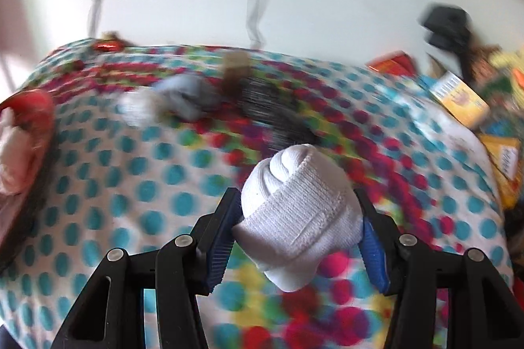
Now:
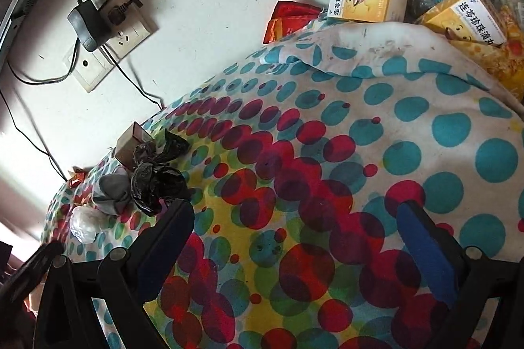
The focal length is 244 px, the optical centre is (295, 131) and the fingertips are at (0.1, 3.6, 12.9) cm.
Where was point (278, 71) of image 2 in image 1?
[382, 101]
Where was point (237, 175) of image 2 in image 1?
[351, 160]
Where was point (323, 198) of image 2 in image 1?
[410, 204]
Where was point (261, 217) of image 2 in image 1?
[371, 197]
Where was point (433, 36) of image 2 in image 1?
[485, 155]
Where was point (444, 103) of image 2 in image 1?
[476, 191]
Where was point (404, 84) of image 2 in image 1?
[459, 168]
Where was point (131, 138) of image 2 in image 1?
[246, 66]
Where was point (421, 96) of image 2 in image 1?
[466, 180]
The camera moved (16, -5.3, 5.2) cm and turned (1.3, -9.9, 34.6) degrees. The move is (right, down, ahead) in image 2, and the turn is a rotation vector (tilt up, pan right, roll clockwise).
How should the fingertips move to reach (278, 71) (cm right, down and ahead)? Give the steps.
Match in image 1: (382, 101)
Lens distortion: small
Corrected for the turn = (382, 101) rotated by (-1.3, 9.9, -34.6) degrees = (396, 45)
Shift in x = 396 - 278 = 118 px
Pixels from centre = 396 - 295 = 101 px
Depth = (focal length * move right - pixels from centre * move ahead) / shift = (244 * 16 - 101 * 5.2) / 118 = (3904 - 525.2) / 118 = 3378.8 / 118 = 28.6 cm
Right of the camera: about -2.0 cm
Down from the camera: about -7.2 cm
Offset = (right, down, depth) - fingertips = (-2.0, -7.2, 28.6) - (0.1, 3.6, 12.9) = (-2.1, -10.8, 15.7) cm
Between the fingers? no
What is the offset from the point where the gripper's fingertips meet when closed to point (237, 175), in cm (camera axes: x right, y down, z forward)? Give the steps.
Match in image 1: (351, 160)
Lens distortion: small
Corrected for the turn = (351, 160) rotated by (-1.3, 9.9, -34.6) degrees = (404, 115)
Shift in x = 404 - 237 = 167 px
Pixels from centre = 404 - 295 = 109 px
Depth = (focal length * move right - pixels from centre * move ahead) / shift = (244 * 16 - 109 * 5.2) / 167 = (3904 - 566.8) / 167 = 3337.2 / 167 = 20.0 cm
Right of the camera: about -4.9 cm
Down from the camera: about 3.7 cm
Offset = (right, down, depth) - fingertips = (-4.9, 3.7, 20.0) - (0.1, 3.6, 12.9) = (-5.0, 0.1, 7.1) cm
Between the fingers? no
